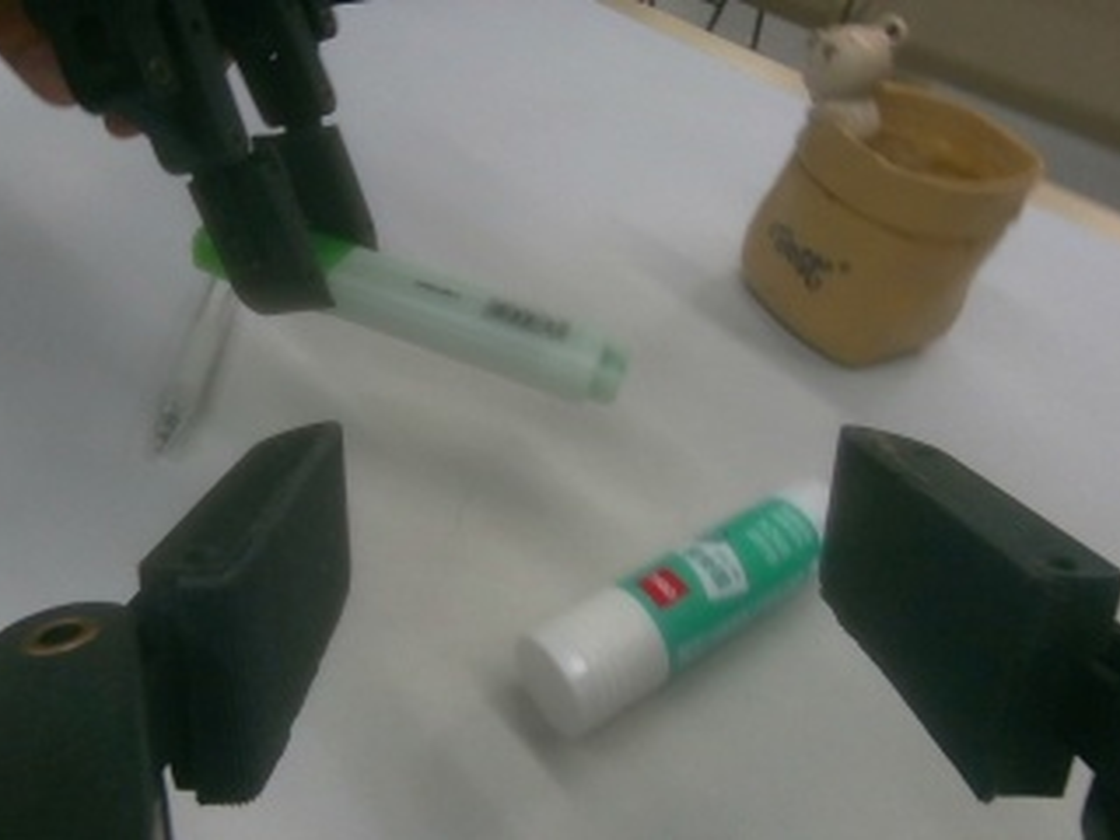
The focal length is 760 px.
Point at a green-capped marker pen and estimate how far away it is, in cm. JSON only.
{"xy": [530, 344], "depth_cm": 19.9}
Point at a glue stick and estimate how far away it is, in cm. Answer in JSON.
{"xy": [596, 656], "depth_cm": 16.6}
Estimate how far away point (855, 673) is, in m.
0.197
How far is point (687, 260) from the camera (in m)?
0.328
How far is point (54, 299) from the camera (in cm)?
26.8
